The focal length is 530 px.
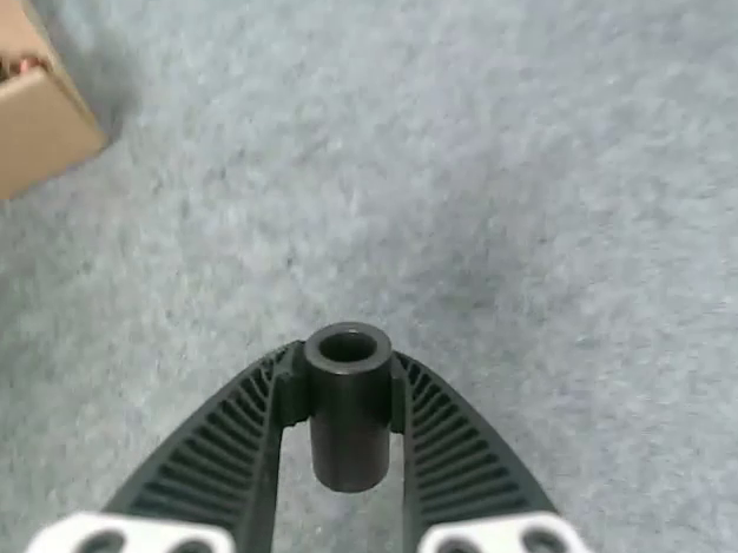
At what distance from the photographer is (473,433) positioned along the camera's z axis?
0.332ft

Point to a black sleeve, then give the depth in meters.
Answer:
(347,432), 0.126 meters

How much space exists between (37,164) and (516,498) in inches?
12.80

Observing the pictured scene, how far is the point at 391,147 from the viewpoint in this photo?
0.33 m

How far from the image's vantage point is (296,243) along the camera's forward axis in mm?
309

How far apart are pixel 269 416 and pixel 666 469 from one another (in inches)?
9.49

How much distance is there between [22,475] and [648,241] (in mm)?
357

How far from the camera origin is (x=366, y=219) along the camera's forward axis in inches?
12.35

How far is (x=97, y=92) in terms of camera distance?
0.35 meters

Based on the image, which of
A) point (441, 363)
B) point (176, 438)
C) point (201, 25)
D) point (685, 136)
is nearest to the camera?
point (176, 438)

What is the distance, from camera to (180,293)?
29.8 cm

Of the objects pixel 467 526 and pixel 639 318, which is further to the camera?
pixel 639 318

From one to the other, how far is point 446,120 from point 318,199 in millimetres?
98

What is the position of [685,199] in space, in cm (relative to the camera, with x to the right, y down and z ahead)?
(19.1, -4.6, 31.8)

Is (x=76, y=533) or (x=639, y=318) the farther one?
(x=639, y=318)

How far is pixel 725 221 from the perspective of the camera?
12.30 inches

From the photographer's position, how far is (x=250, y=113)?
34.1 cm

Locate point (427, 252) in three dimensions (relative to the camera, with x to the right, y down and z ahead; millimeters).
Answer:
(34, -14, 306)
